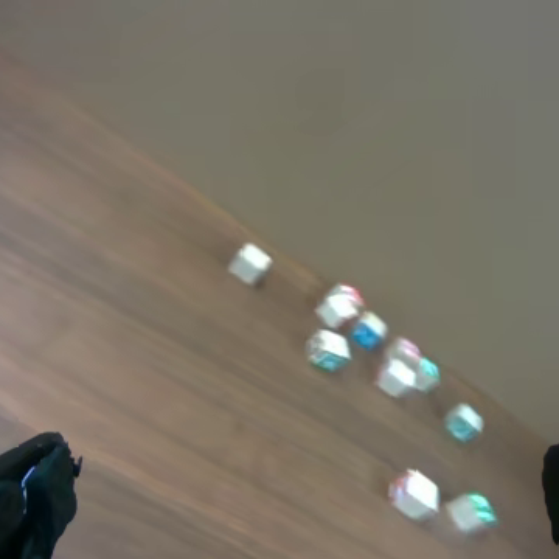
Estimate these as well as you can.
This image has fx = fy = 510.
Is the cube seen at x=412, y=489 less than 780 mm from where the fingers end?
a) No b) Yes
b
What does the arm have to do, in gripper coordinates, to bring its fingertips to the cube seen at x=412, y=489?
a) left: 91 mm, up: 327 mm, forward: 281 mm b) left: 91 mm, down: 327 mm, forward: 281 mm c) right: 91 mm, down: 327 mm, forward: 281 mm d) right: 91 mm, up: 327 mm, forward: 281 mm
c
